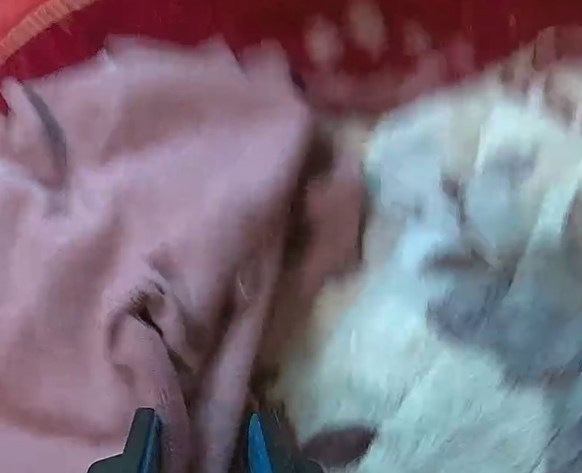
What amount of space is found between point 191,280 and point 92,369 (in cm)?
4.5

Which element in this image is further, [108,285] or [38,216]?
[38,216]

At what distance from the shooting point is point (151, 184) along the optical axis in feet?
0.53

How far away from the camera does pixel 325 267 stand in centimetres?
17.7

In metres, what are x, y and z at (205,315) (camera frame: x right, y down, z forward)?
(-0.024, 0.022, 0.124)

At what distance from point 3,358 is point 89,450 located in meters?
0.06

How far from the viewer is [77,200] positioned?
0.559ft

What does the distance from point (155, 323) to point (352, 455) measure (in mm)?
82

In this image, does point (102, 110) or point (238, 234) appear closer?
point (238, 234)

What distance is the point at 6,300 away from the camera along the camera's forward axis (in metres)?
0.16

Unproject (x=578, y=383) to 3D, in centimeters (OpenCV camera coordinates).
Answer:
(10.9, 4.7, 13.5)

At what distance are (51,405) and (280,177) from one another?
112 mm

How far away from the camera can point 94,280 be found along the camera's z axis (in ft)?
0.48

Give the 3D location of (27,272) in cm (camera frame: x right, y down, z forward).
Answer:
(-10.5, 1.2, 15.9)

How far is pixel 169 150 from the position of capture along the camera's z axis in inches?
6.73

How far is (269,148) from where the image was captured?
0.16 meters

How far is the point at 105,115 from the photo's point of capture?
182mm

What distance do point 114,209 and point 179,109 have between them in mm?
51

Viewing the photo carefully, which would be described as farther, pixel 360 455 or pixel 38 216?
pixel 38 216

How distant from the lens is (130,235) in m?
0.15

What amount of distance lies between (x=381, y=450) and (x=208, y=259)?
86 mm
